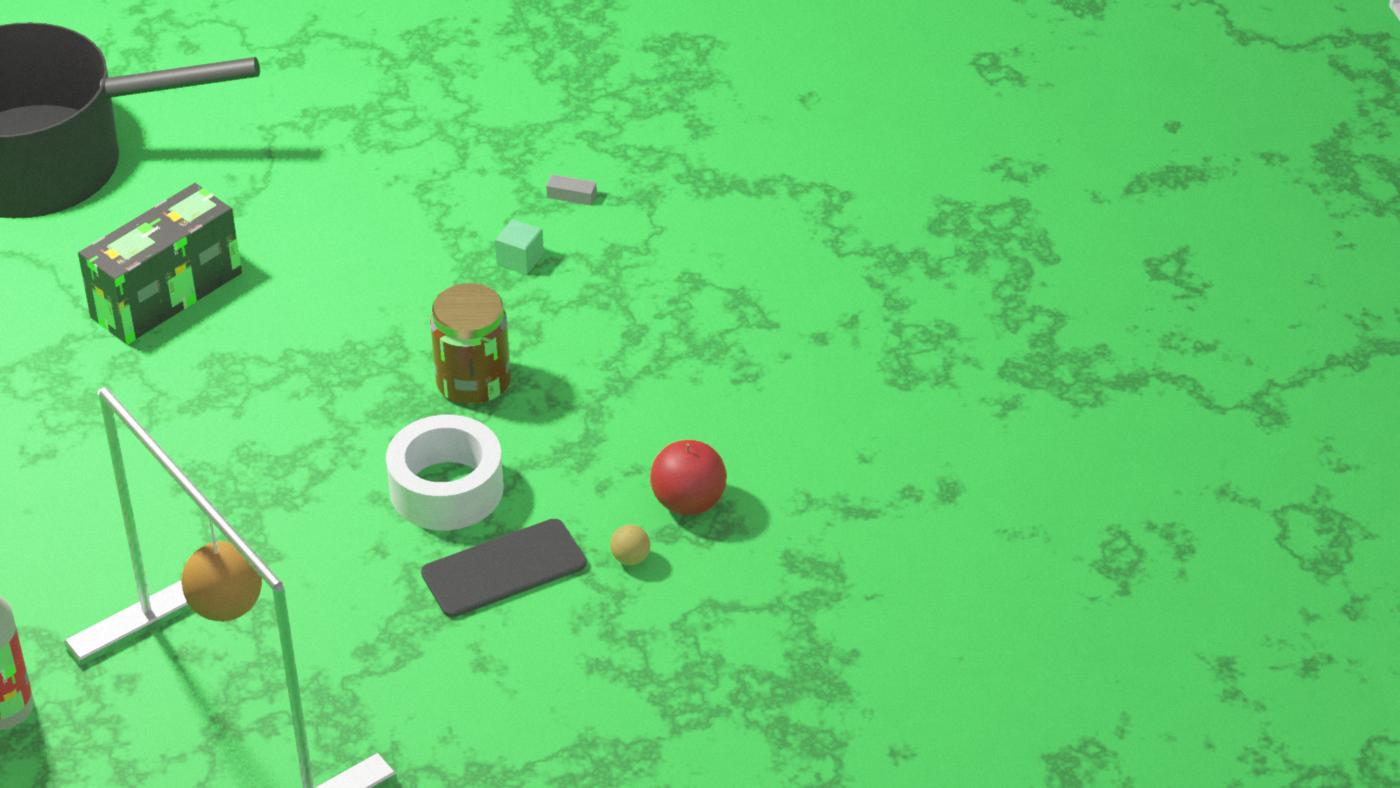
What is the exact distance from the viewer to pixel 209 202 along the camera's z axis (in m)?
3.21

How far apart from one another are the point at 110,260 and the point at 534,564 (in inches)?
22.33

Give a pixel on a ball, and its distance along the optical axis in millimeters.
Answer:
(630,545), 2931 millimeters

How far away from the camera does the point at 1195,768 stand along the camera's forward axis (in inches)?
109.13

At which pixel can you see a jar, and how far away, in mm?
(470, 343), 3058 mm

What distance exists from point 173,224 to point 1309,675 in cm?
123.1

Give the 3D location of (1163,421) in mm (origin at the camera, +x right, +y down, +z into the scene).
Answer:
(463, 27, 3093)

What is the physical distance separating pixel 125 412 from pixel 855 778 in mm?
721

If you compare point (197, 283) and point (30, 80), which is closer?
point (197, 283)

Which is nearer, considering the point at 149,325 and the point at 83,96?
the point at 149,325

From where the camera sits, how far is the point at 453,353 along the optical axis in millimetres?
3068

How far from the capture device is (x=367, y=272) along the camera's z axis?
326.6 cm

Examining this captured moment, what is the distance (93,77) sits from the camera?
3.41 m

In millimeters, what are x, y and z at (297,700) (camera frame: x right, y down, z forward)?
(-342, 261, 2634)

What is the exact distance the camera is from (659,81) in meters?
3.50

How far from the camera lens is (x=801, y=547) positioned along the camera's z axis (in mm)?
2973

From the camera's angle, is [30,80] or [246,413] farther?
[30,80]

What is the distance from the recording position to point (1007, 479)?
9.962ft

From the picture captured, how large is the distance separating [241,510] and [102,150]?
0.54 metres
